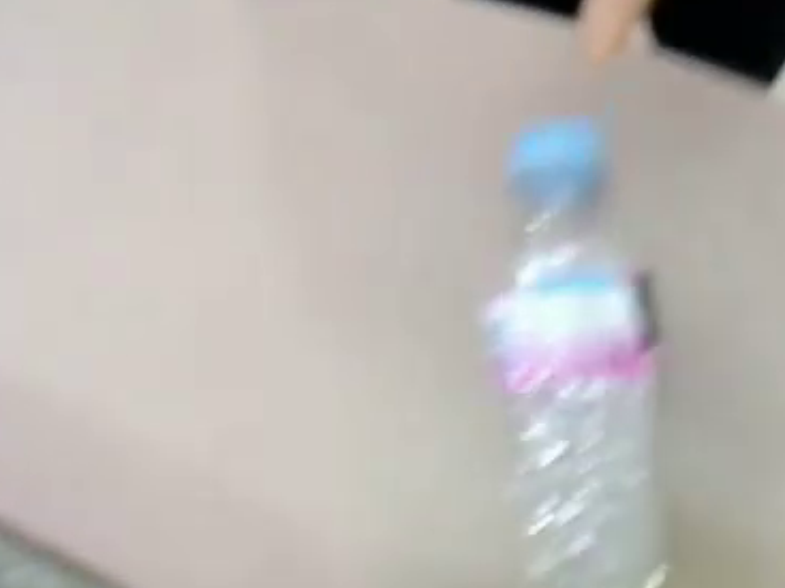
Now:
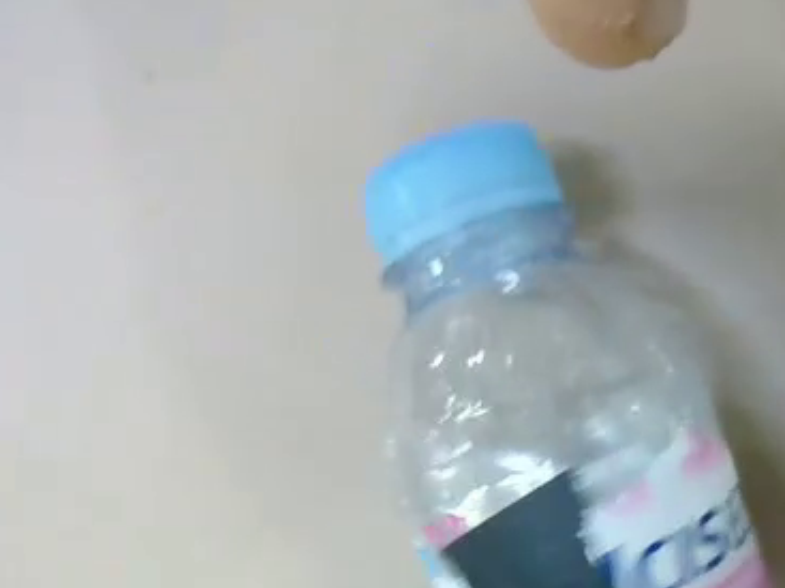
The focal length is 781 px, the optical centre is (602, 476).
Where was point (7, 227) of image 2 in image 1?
[163, 131]
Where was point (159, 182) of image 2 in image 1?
[298, 121]
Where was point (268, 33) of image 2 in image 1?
[383, 53]
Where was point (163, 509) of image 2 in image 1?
[261, 310]
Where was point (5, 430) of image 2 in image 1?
[129, 262]
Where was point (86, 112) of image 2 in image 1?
[245, 72]
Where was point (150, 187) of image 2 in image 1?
[291, 122]
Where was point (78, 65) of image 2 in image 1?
[240, 42]
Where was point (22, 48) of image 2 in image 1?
[190, 21]
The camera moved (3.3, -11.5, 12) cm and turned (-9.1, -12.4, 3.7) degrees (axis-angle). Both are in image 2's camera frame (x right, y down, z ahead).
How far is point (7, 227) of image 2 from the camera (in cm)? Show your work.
Same point in image 1: (163, 131)
Lens distortion: too large to triangulate
Depth by eye ≈ 17.4 cm
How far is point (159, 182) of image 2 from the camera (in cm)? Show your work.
Same point in image 1: (298, 121)
Lens distortion: too large to triangulate
Depth by eye ≈ 16.1 cm
